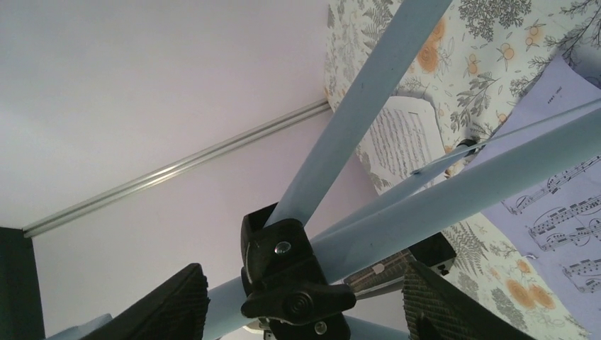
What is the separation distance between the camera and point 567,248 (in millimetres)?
299

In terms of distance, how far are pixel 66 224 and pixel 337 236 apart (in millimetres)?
1011

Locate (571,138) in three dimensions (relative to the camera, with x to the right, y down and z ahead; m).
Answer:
(0.121, -0.015, 0.135)

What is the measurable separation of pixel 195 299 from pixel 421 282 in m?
0.063

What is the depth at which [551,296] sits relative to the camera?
35.1cm

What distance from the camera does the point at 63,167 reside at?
0.690 m

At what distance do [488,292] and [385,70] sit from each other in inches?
20.39

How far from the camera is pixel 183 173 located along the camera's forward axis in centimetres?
90.0

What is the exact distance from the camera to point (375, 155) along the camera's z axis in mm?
707

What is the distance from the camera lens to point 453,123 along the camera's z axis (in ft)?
1.269

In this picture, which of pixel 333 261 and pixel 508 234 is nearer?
pixel 333 261

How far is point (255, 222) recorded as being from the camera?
0.116 meters

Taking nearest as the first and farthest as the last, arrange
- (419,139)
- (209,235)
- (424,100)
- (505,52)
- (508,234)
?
(505,52) < (508,234) < (424,100) < (419,139) < (209,235)

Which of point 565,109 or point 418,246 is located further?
point 418,246

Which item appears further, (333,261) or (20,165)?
(20,165)

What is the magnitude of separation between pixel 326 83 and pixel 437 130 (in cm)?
47.1

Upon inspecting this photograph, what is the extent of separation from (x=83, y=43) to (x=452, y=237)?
26.19 inches

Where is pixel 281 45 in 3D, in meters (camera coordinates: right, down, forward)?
(-0.044, -0.270, 0.646)

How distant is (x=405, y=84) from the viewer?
45.7 cm

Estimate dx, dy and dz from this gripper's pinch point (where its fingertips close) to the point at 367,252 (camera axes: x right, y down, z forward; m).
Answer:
(0.025, -0.001, 0.030)

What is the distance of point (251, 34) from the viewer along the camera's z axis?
0.584m

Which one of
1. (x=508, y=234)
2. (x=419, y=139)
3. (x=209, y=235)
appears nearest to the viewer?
(x=508, y=234)

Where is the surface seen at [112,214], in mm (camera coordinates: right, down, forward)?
(-543, 121, 866)

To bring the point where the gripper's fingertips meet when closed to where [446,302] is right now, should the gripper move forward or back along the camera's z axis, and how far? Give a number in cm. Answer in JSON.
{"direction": "back", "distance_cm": 2.9}

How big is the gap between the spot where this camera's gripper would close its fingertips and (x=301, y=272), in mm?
14

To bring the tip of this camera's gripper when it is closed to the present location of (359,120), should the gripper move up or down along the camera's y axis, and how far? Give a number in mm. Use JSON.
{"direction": "up", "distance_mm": 52}

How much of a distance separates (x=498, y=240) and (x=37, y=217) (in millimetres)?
1075
